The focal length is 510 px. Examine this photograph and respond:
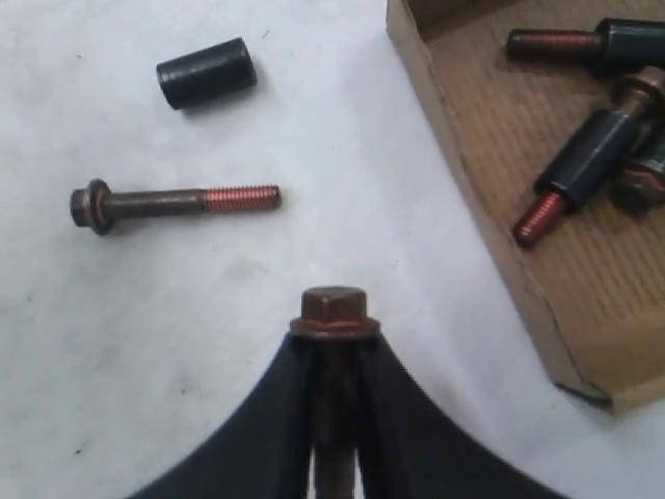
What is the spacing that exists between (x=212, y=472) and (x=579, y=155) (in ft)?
0.516

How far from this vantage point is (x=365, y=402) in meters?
0.097

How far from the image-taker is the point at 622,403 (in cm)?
13.9

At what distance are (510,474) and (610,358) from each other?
0.406 feet

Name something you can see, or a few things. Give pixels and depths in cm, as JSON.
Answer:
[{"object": "bolt", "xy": [333, 313], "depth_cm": 10.8}]

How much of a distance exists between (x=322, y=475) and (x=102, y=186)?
0.134 meters

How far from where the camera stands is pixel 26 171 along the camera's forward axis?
0.203 meters

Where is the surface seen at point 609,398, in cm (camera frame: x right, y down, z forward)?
(7.6, 4.7, 14.1)

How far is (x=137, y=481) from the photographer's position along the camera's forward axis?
0.182 m

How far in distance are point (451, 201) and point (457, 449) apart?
129mm

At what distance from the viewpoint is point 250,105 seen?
0.201 m

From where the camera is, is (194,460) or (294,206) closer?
(194,460)

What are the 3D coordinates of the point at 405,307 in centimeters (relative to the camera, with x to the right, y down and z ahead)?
(2.6, 2.9, 18.6)

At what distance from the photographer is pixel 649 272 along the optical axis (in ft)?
0.597

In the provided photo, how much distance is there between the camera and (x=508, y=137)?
191mm

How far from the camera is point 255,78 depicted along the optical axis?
7.63 inches

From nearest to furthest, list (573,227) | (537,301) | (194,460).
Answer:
(194,460), (537,301), (573,227)

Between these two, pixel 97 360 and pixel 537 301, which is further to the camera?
pixel 97 360
